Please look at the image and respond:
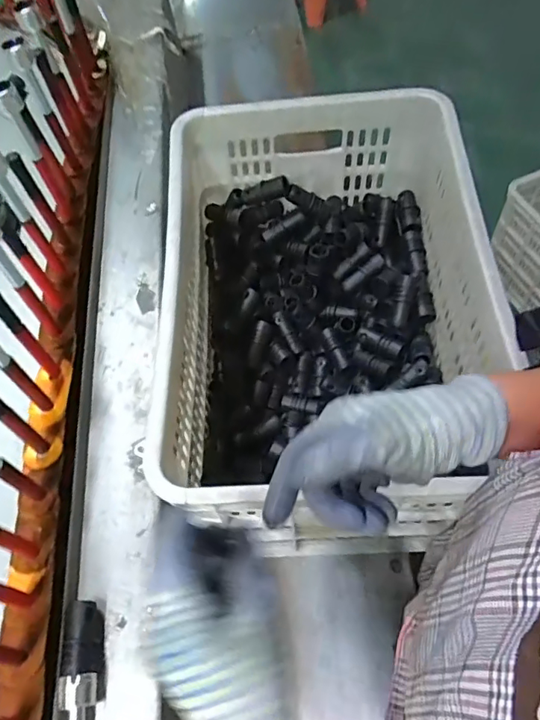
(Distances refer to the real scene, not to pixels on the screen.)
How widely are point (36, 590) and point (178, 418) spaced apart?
21.7 cm

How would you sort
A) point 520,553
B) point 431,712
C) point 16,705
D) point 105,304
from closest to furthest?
point 520,553 < point 431,712 < point 16,705 < point 105,304

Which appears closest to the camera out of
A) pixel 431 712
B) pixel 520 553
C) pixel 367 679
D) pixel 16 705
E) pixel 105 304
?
pixel 520 553

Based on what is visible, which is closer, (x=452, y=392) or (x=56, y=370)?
(x=452, y=392)

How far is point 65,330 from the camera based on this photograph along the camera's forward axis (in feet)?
2.231

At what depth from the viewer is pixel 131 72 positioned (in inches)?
42.74

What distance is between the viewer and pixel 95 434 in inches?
24.48

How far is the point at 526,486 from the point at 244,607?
173 millimetres

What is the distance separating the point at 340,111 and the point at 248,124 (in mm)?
133

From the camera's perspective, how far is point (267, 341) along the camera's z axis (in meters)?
0.798

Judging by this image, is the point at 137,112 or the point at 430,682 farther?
the point at 137,112

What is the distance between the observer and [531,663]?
227mm

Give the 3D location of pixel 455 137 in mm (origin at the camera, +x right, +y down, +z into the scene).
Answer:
(222, -265, 663)

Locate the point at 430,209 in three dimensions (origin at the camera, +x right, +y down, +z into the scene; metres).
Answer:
(0.238, -0.222, 0.814)

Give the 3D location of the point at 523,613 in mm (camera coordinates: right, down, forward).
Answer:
(122, 122, 253)

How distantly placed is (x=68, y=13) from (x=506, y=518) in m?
1.050

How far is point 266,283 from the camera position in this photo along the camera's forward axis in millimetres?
880

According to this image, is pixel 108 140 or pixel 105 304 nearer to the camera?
pixel 105 304

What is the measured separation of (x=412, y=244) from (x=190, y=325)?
14.64 inches

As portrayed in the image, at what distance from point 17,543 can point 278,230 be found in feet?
1.913

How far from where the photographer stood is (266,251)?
87.4 cm

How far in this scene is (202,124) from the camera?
784 mm

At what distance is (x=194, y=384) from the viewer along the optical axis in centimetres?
65.0
